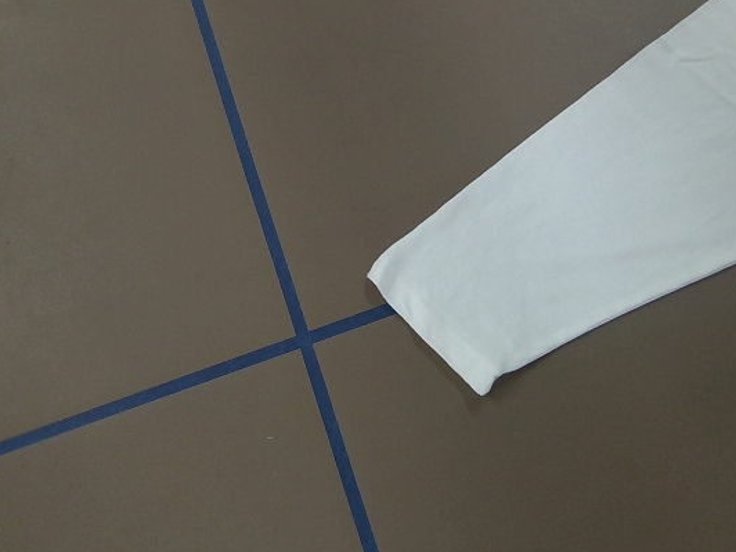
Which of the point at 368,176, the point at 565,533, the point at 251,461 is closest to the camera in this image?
the point at 565,533

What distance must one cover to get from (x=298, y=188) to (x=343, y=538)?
266 millimetres

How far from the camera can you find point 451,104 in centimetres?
51.8

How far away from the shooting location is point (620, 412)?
45.9 cm

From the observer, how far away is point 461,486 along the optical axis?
460 mm

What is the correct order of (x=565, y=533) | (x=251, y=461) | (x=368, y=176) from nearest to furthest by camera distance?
(x=565, y=533)
(x=251, y=461)
(x=368, y=176)

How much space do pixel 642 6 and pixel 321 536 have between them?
1.583 ft

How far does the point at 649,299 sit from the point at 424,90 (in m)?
0.239

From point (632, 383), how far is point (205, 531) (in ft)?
1.072

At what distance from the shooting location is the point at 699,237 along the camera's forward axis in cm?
47.6

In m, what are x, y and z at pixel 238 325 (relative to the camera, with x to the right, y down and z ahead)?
(-0.100, 0.039, 0.500)

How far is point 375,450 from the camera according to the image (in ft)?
1.546

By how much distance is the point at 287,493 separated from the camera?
0.472 m

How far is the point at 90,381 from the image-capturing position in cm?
50.4

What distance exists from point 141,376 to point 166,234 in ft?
0.375

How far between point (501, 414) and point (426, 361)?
2.57 inches

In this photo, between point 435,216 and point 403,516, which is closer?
point 403,516

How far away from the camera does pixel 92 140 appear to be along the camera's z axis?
0.546 metres

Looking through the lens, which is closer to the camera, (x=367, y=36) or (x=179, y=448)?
(x=179, y=448)

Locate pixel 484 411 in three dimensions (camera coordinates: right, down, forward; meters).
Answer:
(0.085, 0.098, 0.469)

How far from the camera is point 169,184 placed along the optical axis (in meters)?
0.530

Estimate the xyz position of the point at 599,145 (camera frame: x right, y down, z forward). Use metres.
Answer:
(0.180, -0.101, 0.498)

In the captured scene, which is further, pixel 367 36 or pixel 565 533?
pixel 367 36
